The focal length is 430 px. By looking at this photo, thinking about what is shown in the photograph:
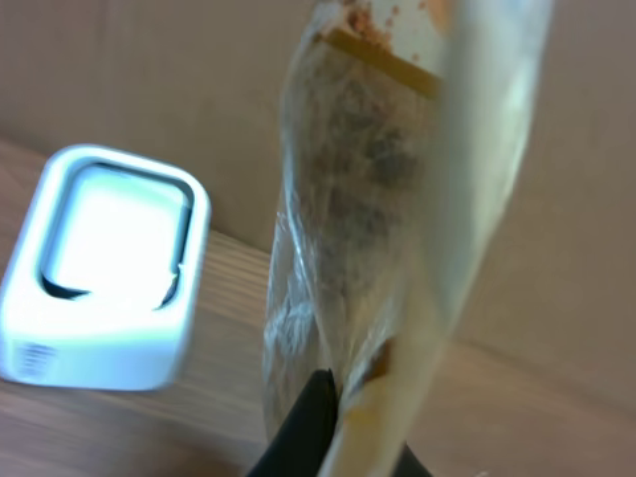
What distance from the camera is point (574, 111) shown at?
271 millimetres

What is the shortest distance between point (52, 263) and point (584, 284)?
401 millimetres

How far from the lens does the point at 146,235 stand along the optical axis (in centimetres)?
25.6

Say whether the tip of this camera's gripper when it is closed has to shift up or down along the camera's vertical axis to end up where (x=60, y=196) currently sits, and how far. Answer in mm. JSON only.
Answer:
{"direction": "up", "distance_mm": 58}

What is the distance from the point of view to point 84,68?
313 millimetres

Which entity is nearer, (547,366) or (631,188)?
(631,188)

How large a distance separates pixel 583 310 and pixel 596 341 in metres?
0.053

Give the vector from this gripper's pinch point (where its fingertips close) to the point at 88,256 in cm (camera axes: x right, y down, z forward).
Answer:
(-12.9, -2.5, 14.5)

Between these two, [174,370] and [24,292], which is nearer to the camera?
[24,292]

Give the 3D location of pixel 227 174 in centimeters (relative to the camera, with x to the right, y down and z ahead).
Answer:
(-7.4, -5.3, 35.6)

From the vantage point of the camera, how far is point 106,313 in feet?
0.767

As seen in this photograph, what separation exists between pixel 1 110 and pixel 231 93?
0.194m

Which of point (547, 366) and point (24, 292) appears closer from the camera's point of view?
point (24, 292)

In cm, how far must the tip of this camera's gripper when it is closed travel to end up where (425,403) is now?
30.1

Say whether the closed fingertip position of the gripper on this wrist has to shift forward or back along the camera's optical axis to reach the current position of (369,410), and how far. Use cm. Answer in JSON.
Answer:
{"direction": "back", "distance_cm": 2.2}

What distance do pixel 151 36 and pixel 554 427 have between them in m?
0.483

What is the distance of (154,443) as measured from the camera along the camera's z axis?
25.9cm

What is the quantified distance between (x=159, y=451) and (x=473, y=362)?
11.54 inches

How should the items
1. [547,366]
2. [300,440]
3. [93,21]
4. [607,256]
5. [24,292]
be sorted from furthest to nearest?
[547,366] → [607,256] → [93,21] → [24,292] → [300,440]

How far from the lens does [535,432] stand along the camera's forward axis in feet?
1.288

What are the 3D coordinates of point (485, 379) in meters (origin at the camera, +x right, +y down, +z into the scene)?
(0.163, 0.137, 0.408)

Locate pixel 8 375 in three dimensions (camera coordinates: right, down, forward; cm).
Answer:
(-17.3, 7.7, 24.8)

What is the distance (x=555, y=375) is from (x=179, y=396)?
39.5cm

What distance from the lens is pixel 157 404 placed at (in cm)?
27.3

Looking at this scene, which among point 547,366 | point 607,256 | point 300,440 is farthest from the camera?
point 547,366

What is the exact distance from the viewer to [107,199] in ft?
0.830

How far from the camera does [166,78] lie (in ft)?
1.008
